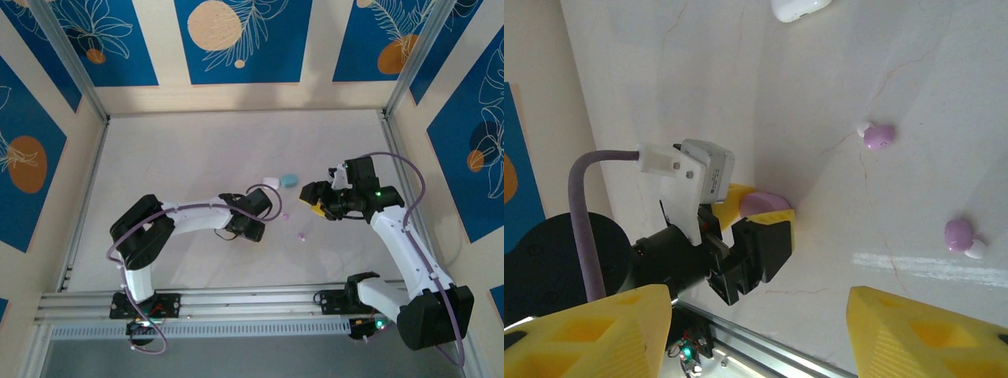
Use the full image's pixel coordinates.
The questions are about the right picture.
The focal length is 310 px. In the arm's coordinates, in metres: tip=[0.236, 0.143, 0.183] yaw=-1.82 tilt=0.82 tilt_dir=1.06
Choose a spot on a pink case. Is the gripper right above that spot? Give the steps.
Pink case: pixel (765, 202)
Where the gripper would land: (940, 190)
Error right in the picture ≈ -0.146 m
Error up in the picture ≈ -0.039 m
Picture right, in the arm's axes = (cos(yaw), sin(yaw)) = (cos(-1.82), sin(-1.82)) = (-0.247, -0.969)
Picture up, in the arm's axes = (-sin(yaw), cos(yaw)) = (0.969, -0.247)
Move = error right × picture right + error up × picture up = -0.146 × (-0.247, -0.969) + (-0.039) × (0.969, -0.247) = (-0.002, 0.151) m
New position = tip + move = (0.236, 0.143) + (-0.002, 0.151) = (0.234, 0.294) m
Length of the move = √((-0.002)² + 0.151²) = 0.151 m
Lined up (within 0.02 m)? 0.151 ≥ 0.02, so no
